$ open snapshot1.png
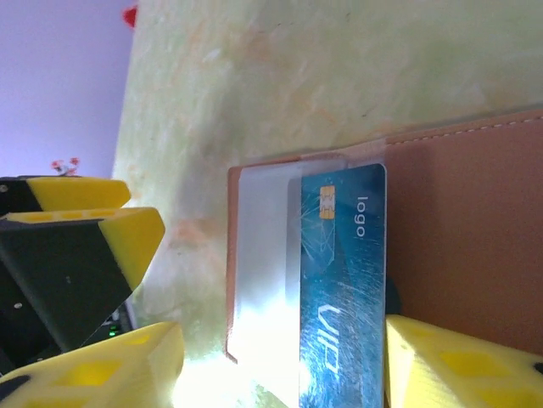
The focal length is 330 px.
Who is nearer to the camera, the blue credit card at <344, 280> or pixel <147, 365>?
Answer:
Pixel <147, 365>
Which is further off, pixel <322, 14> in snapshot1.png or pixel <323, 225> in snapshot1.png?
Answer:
Pixel <322, 14> in snapshot1.png
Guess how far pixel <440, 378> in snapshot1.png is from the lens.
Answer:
About 6.1 centimeters
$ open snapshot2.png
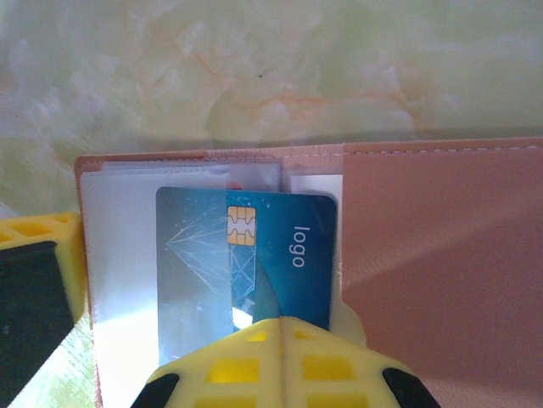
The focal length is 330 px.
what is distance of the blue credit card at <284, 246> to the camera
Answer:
About 9.4 centimeters
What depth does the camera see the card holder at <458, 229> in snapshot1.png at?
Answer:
About 9.0 centimeters
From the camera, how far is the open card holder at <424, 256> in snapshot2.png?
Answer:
About 8.4 centimeters
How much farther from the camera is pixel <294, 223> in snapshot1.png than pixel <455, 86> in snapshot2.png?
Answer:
4.1 centimeters
